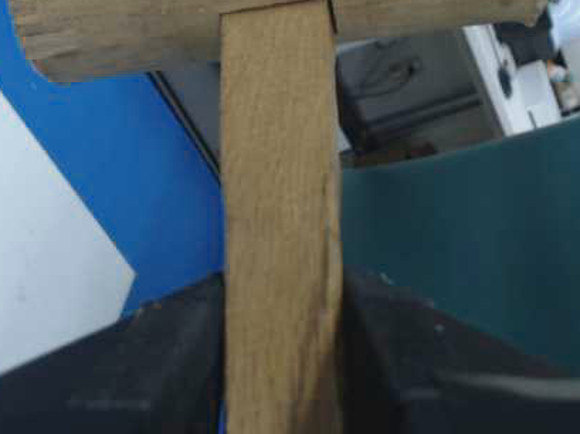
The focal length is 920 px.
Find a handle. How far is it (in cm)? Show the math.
Pixel: (281, 183)
Edges: (224, 279), (340, 278)
Size in pixels = √((340 − 224)² + (279 − 278)²) = 116 px
Actual size ≈ 1.8 cm
Depth = focal length × actual size / size in pixels = 920 × 1.8 / 116 = 14.3 cm
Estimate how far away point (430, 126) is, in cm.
208.2
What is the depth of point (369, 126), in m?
2.127
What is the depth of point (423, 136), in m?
2.105
